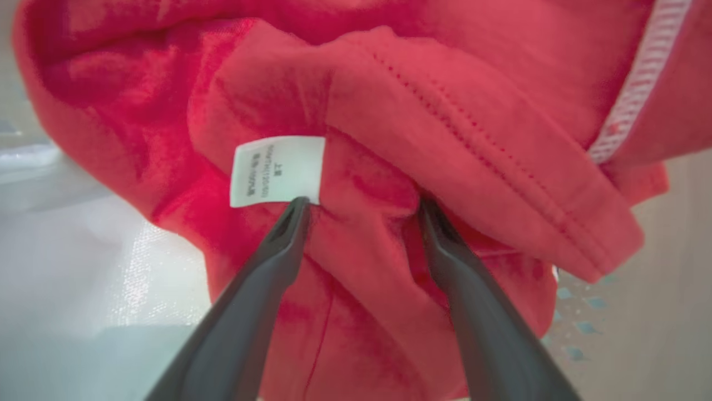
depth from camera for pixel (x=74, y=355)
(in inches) 3.7 in
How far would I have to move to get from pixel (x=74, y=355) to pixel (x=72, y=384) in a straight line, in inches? 0.4 in
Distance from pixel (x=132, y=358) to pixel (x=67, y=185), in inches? 2.9 in
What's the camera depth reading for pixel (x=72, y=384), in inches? 3.7 in
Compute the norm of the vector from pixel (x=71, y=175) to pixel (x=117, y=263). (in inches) 1.6 in
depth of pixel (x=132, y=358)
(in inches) 4.2 in
